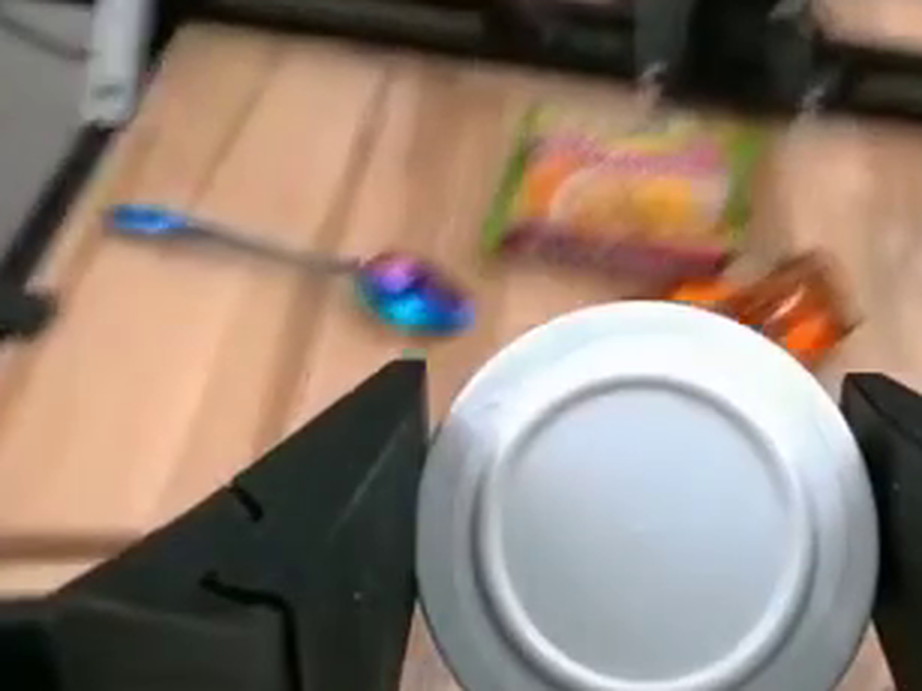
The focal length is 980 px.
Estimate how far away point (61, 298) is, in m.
0.471
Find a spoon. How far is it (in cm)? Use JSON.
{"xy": [415, 301], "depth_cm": 48.7}
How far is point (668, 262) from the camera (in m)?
0.515
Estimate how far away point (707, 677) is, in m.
0.085
